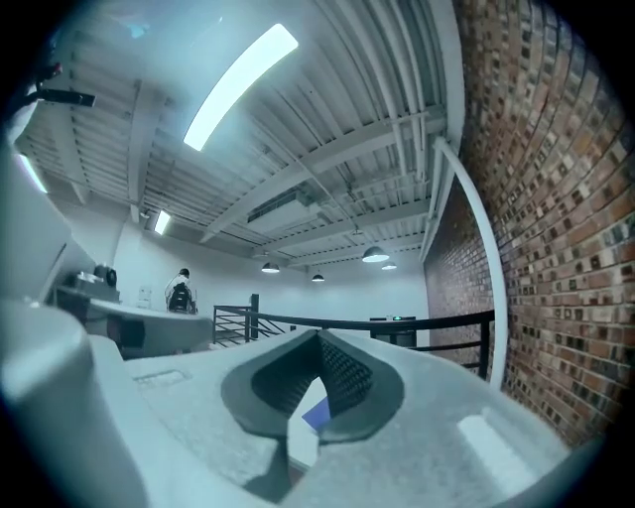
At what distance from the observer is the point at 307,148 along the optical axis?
1.715m

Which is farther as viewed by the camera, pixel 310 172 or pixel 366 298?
pixel 366 298

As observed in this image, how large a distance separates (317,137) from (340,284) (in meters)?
6.152

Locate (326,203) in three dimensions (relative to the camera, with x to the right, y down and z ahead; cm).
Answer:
(13.0, -86.2, 240.6)

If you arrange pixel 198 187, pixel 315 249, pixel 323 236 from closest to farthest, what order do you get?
pixel 198 187 < pixel 323 236 < pixel 315 249

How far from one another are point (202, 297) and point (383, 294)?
21.489 feet

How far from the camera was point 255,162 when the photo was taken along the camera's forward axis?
1.843 m

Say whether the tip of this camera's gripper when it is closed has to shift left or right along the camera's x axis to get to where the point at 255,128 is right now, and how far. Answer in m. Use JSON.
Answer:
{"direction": "left", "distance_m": 0.733}

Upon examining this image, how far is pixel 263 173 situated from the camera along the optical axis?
2.055m

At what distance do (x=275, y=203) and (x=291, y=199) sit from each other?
40.1cm

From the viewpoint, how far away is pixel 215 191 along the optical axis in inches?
91.55

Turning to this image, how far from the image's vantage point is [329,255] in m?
5.792

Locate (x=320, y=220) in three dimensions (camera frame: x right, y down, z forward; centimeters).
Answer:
(4.5, -84.0, 352.4)

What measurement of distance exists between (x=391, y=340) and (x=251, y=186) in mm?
7358

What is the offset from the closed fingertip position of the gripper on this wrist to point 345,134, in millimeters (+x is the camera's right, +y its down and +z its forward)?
(329, -1522, 1404)

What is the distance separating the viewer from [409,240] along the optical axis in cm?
442.8

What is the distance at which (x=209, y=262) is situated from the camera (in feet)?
13.186

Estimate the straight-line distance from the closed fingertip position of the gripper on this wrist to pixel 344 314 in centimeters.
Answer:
715.1

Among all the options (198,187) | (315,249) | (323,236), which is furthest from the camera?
(315,249)

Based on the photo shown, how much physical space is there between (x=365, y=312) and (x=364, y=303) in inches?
15.75

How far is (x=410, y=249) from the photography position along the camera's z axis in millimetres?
5774

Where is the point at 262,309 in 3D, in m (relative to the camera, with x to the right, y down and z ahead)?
(-2.129, 1.999, 5.285)

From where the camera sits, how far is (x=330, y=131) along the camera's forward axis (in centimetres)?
148.7

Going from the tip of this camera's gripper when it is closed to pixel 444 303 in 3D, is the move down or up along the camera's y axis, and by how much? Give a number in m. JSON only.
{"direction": "down", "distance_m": 0.984}

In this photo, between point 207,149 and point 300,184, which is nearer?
point 207,149

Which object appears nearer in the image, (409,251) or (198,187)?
(198,187)

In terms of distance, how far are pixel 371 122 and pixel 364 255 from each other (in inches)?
83.46
